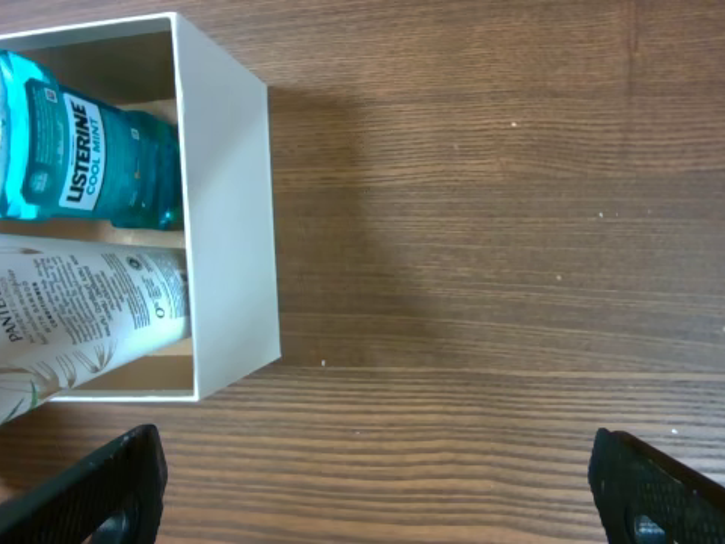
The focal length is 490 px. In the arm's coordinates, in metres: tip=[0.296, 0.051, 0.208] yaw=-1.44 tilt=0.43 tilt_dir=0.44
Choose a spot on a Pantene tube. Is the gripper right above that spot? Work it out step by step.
Pantene tube: pixel (43, 310)
Spot straight below the gripper: (439, 318)
Offset right in the image ≈ -0.137 m
Offset up in the image ≈ 0.018 m
Image right, in the arm's axes = (cos(yaw), sin(yaw)) = (cos(-1.44), sin(-1.44)) = (0.130, -0.991)
Image up, in the arm's axes = (-sin(yaw), cos(yaw)) = (0.991, 0.130)
Move = offset right · image right + offset up · image up = -0.137 · (0.130, -0.991) + 0.018 · (0.991, 0.130) = (0.000, 0.138) m
New position = tip + move = (0.296, 0.051) + (0.000, 0.138) = (0.296, 0.189) m
Length of the move = √(0.000² + 0.138²) = 0.138 m
Lined up (within 0.02 m)? 0.138 ≥ 0.02, so no
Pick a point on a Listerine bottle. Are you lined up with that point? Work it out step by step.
Listerine bottle: pixel (29, 153)
Spot straight below the gripper: (439, 318)
Offset right in the image ≈ -0.177 m
Offset up in the image ≈ 0.085 m
Image right, in the arm's axes = (cos(yaw), sin(yaw)) = (cos(-1.44), sin(-1.44)) = (0.130, -0.991)
Image up, in the arm's axes = (-sin(yaw), cos(yaw)) = (0.991, 0.130)
Move = offset right · image right + offset up · image up = -0.177 · (0.130, -0.991) + 0.085 · (0.991, 0.130) = (0.061, 0.186) m
New position = tip + move = (0.296, 0.051) + (0.061, 0.186) = (0.357, 0.237) m
Length of the move = √(0.061² + 0.186²) = 0.196 m
Lined up (within 0.02 m)? 0.196 ≥ 0.02, so no
